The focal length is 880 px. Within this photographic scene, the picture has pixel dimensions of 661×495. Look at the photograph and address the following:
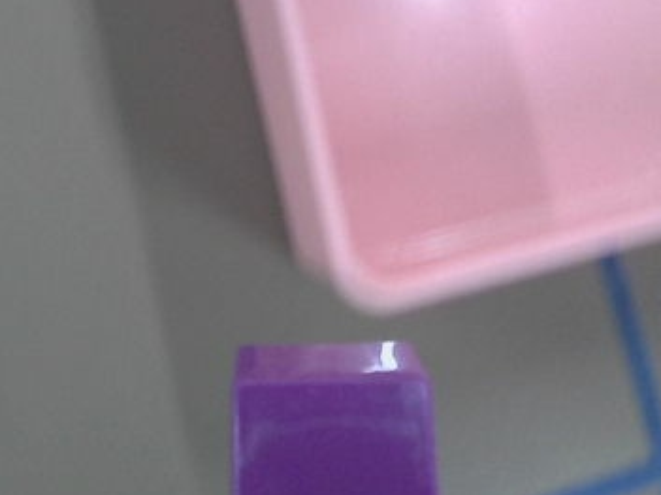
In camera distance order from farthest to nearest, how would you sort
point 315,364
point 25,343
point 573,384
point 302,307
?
point 573,384 > point 302,307 > point 25,343 > point 315,364

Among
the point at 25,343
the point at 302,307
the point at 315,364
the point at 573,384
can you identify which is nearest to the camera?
the point at 315,364

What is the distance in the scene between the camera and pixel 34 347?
311mm

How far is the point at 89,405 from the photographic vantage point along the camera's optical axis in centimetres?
31.4

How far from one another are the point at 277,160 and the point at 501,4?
11.5cm

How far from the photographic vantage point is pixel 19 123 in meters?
0.313

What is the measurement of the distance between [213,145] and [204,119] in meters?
0.011

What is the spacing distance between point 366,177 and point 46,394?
5.65 inches

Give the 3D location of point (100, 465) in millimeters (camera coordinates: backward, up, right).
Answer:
(-313, -79, -83)

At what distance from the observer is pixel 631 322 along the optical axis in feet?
1.188

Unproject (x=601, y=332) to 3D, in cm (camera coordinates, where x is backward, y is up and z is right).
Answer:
(-35.9, -3.4, 10.8)

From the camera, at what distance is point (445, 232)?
34.4cm

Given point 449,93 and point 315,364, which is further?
point 449,93

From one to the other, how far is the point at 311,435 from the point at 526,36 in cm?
26.5

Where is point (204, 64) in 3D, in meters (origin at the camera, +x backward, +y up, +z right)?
(-0.327, 0.069, -0.048)

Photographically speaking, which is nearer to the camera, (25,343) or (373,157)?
(25,343)

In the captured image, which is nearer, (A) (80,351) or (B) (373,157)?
(A) (80,351)

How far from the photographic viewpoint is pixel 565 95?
1.176ft

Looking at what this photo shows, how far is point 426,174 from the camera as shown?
344 mm

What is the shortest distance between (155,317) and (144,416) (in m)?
0.037

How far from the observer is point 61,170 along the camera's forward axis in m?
0.315

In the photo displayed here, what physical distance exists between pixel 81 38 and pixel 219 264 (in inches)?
3.87

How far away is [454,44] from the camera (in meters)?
0.349
